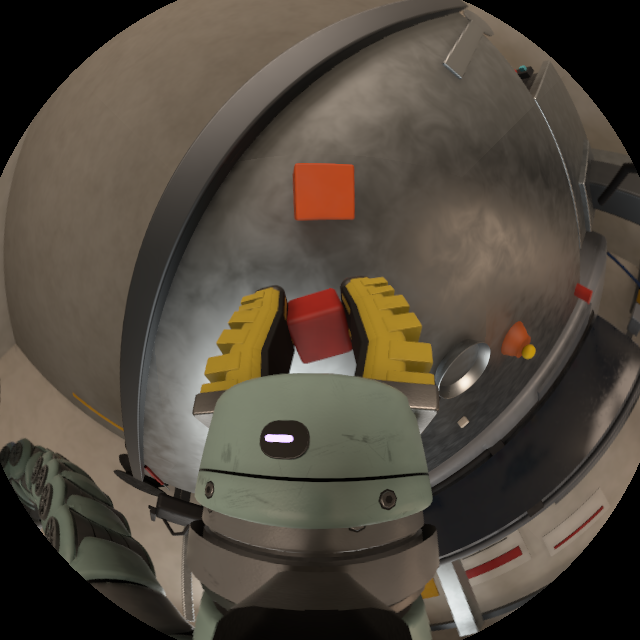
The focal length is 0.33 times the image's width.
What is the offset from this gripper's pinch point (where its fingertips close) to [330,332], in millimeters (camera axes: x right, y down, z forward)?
(7, 10, -5)

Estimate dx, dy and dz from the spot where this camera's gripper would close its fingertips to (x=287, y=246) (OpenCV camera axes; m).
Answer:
(-0.038, -0.087, 0.128)

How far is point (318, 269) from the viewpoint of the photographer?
0.875ft

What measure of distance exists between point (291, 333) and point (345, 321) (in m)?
0.03

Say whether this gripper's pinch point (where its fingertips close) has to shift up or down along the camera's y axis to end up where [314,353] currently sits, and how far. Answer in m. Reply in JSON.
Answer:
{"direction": "down", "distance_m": 0.022}

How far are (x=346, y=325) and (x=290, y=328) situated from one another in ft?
0.10

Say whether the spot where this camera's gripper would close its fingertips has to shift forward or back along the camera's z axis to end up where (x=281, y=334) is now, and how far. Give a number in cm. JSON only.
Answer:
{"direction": "back", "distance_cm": 2.1}

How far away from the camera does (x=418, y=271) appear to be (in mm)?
289

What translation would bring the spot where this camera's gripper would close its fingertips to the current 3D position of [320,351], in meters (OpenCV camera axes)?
(0.002, 0.021, 0.001)

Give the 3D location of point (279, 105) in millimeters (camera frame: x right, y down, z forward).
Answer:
(-45, -237, 143)

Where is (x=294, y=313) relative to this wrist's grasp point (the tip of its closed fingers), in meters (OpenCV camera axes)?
(-0.012, -0.001, -0.004)

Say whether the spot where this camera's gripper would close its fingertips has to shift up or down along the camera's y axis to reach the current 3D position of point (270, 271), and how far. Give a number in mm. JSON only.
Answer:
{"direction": "up", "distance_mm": 58}

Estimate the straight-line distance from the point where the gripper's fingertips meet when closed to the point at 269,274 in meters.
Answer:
0.16

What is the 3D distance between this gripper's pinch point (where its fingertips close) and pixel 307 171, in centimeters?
14.8

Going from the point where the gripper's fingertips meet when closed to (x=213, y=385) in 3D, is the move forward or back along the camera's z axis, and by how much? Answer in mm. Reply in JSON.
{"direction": "back", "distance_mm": 52}

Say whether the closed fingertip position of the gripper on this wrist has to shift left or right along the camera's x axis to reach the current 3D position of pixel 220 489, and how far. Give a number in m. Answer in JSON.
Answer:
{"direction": "left", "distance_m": 0.017}

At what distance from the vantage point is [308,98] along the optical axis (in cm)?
15.6

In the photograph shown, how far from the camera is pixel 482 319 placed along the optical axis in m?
0.36

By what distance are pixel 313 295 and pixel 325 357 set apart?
38 mm

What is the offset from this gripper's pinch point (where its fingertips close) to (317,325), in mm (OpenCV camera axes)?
(0, 6, -7)
